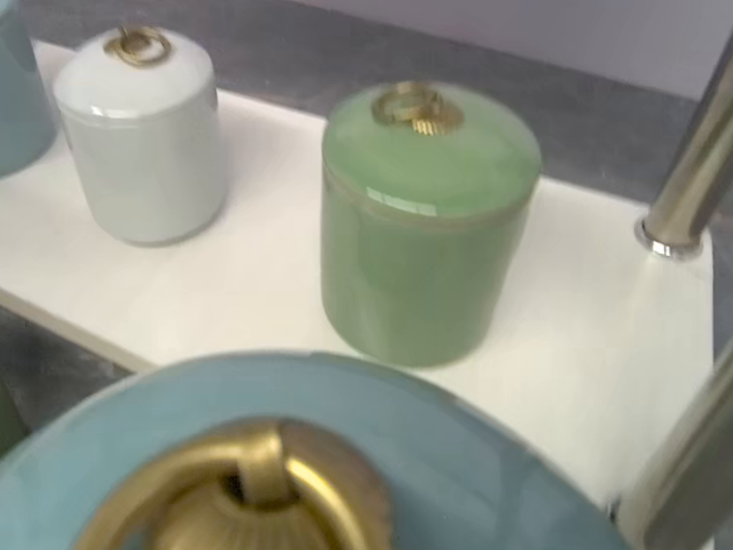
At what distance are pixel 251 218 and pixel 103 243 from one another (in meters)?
0.080

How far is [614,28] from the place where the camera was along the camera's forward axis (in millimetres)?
567

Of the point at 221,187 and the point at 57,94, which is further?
the point at 221,187

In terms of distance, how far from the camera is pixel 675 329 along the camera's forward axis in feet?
0.969

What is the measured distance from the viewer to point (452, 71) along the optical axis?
0.580m

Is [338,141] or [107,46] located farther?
[107,46]

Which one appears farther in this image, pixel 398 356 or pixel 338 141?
pixel 398 356

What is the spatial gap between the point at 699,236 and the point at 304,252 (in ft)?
0.636

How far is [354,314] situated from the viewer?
0.253 meters

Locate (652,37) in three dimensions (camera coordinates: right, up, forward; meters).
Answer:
(0.244, 0.196, 0.560)

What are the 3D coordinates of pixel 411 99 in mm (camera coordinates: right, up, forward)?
(15, 62, 226)

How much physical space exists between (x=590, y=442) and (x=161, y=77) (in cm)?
22.6

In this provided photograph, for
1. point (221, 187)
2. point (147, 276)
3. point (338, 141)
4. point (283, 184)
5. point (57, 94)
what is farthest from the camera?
point (283, 184)

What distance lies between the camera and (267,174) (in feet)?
1.139

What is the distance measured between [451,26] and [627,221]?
0.352 meters

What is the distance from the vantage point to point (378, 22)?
64.2 cm

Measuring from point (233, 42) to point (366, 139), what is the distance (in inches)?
17.26

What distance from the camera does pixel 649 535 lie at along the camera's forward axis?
8.30 inches

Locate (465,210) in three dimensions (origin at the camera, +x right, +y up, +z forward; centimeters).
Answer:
(3.1, 2.1, 20.5)

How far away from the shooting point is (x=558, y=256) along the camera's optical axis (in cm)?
32.0

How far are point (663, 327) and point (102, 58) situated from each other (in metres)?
0.278

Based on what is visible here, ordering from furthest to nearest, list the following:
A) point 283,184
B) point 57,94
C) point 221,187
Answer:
point 283,184, point 221,187, point 57,94

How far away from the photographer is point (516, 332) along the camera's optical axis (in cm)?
28.4
